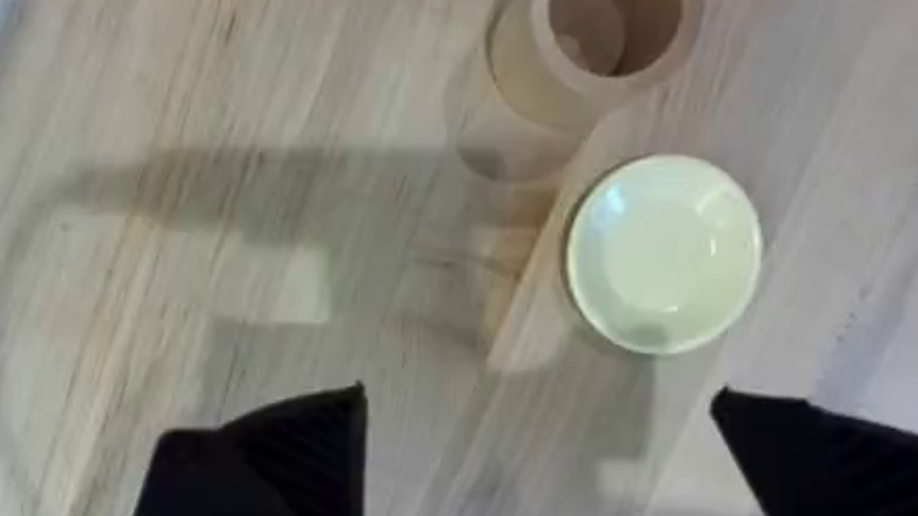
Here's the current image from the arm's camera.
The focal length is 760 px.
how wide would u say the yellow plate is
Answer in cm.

8.1

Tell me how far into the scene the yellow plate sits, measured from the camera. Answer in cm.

31.3

